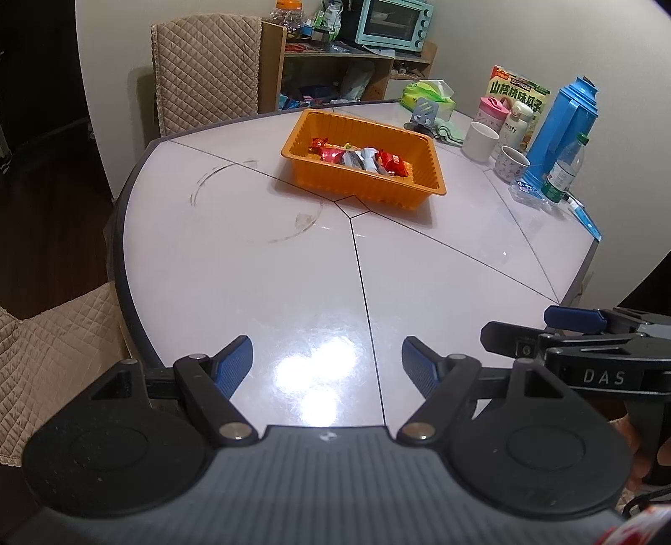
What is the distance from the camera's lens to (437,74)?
1382 mm

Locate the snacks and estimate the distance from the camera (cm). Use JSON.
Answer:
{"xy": [361, 159], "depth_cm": 58.6}

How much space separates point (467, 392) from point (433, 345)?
1.063 ft

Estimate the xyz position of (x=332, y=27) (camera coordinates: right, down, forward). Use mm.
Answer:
(23, -1123, 1161)

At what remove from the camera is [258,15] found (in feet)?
3.47

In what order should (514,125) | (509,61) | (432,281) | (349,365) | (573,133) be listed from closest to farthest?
(349,365) < (432,281) < (573,133) < (514,125) < (509,61)

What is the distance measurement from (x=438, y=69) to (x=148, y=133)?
1521 mm

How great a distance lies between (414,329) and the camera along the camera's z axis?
0.39m

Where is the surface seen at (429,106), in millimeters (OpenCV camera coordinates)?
(263, -412, 708)

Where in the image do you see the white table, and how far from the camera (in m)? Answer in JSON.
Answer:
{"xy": [252, 294], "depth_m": 0.381}

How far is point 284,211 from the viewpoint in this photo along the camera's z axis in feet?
1.58

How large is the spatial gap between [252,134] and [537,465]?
69.5 centimetres

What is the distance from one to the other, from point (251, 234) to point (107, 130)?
1.25m

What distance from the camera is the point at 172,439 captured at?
0.172 feet

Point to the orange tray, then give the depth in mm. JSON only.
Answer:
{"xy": [420, 191], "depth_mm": 488}

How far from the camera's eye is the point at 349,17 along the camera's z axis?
110.3cm

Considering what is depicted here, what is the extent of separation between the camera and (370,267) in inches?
17.35

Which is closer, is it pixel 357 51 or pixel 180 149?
pixel 180 149

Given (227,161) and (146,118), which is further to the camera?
(146,118)

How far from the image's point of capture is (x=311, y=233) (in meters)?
0.46
